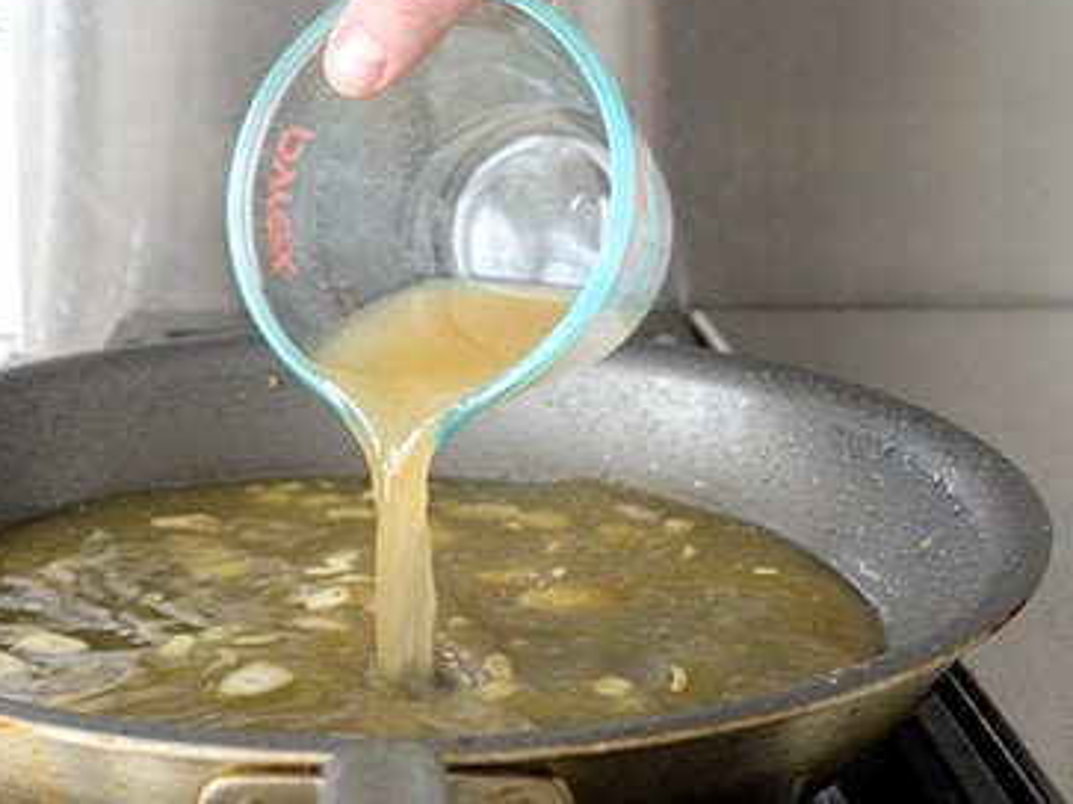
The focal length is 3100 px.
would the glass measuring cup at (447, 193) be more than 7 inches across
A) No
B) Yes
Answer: A)
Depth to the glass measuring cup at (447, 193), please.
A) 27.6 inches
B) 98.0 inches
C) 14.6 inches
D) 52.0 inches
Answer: A)
